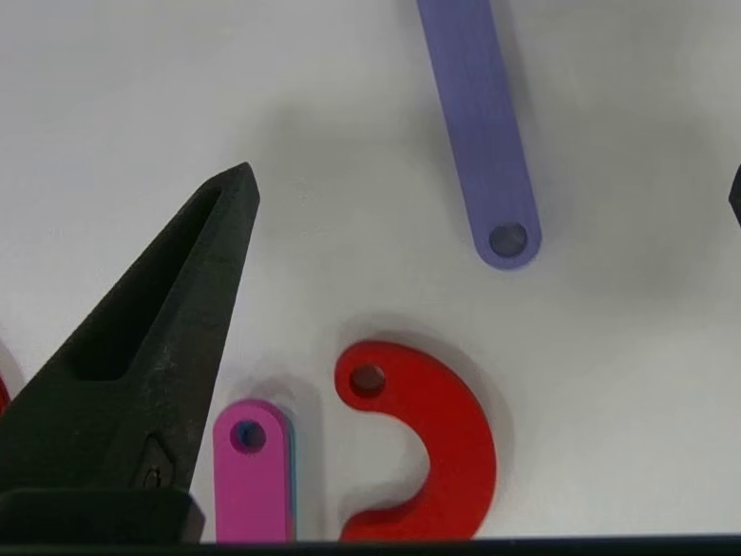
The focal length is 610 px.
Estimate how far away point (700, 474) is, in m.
0.170
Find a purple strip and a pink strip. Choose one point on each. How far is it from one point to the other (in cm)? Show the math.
Purple strip: at (474, 91), depth ≈ 15.6 cm
Pink strip: at (254, 480), depth ≈ 16.3 cm
Gap across the image ≈ 11.8 cm
Depth gap = 16.3 - 15.6 = 0.7 cm
Distance = √(gap across the image² + depth gap²) = √(11.8² + 0.7²) = 11.8 cm
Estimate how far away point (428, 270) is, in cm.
16.8
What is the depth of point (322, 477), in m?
0.174
